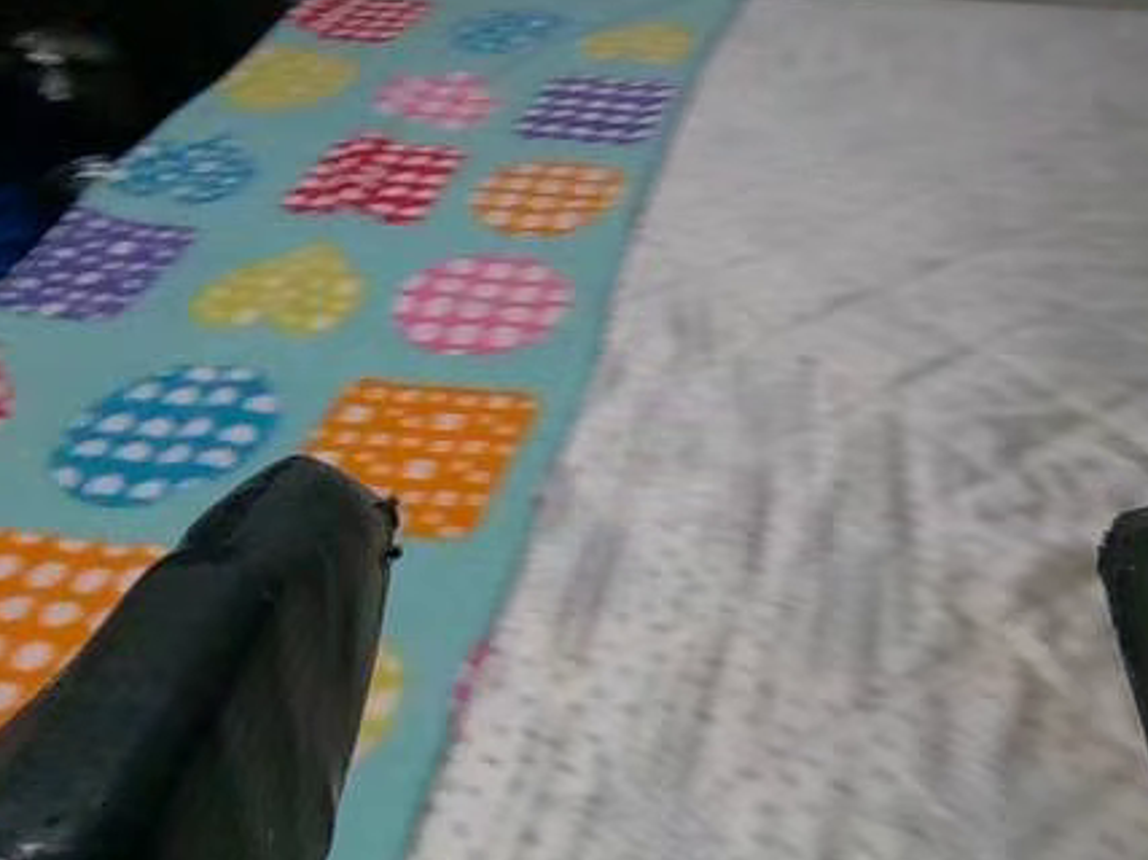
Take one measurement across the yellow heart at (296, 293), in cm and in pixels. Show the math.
True size: about 11.4 cm
Edge pixels: (204, 325), (355, 274)
Apparent size = sqrt((355 - 204)^2 + (325 - 274)^2) = 159 px
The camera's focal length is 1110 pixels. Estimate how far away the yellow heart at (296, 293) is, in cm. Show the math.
Depth = focal length * true size / apparent size = 1110 * 11.4 / 159 = 79.6 cm
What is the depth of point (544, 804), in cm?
49.8
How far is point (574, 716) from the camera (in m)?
0.533
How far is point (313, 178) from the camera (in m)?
0.953
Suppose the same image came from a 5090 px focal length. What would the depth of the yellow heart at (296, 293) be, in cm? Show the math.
Depth = focal length * true size / apparent size = 5090 * 11.4 / 159 = 364.9 cm
